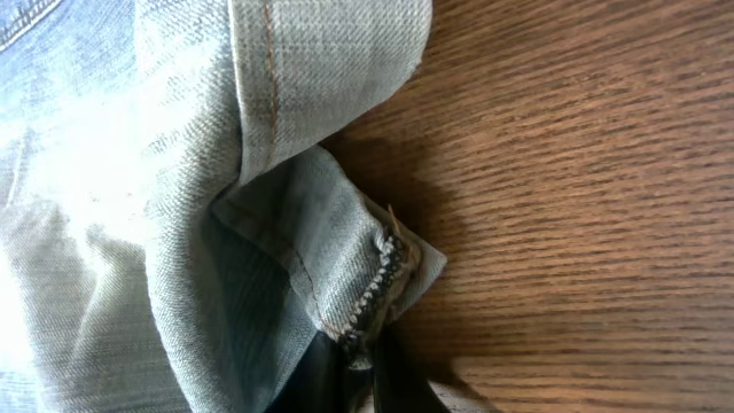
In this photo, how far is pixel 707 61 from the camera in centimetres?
6.5

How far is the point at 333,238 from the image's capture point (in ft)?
0.306

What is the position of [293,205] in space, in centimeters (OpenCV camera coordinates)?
(-1.9, 0.0, 10.2)

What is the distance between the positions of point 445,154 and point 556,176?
0.024 m

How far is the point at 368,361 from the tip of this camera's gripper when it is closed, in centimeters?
0.8

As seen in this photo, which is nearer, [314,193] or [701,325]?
[701,325]

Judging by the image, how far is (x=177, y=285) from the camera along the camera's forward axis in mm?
92

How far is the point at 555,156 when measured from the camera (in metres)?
0.077

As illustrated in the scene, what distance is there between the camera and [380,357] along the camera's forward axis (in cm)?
7.4

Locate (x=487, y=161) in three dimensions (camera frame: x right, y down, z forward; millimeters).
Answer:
(28, -10, 83)

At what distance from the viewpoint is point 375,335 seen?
88 millimetres

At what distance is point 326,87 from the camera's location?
8.0cm

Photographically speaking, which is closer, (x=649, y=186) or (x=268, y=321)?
(x=649, y=186)

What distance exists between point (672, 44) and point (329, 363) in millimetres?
87

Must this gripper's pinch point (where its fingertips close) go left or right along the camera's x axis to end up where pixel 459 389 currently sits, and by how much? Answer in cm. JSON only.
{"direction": "right", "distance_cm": 2.3}

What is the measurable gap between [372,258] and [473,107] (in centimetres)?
4.1

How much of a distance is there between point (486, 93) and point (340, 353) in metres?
0.067

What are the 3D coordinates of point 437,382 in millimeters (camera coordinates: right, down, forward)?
(18, 44, 92)

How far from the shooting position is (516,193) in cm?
8.0

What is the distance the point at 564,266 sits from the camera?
3.05 inches

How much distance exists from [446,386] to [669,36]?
0.284 ft

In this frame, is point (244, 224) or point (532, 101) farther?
point (244, 224)

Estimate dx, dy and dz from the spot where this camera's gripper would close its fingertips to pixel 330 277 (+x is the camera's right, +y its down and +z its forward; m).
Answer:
(-0.008, -0.017, -0.003)
